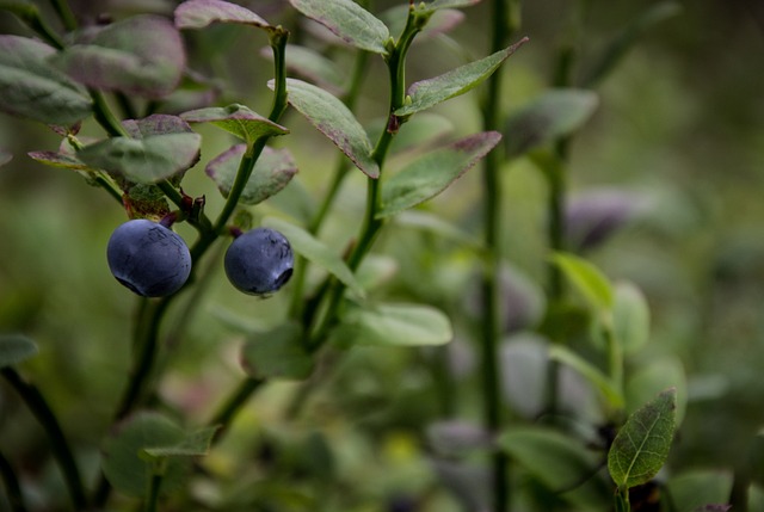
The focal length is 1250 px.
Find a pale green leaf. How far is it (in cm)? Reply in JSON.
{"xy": [454, 81], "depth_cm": 13.2}
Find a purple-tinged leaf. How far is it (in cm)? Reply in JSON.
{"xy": [129, 57], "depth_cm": 11.9}
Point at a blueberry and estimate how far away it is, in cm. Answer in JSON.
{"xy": [148, 258], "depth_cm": 12.9}
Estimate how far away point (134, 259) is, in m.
0.130
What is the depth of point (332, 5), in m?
0.133
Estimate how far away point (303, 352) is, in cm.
16.8
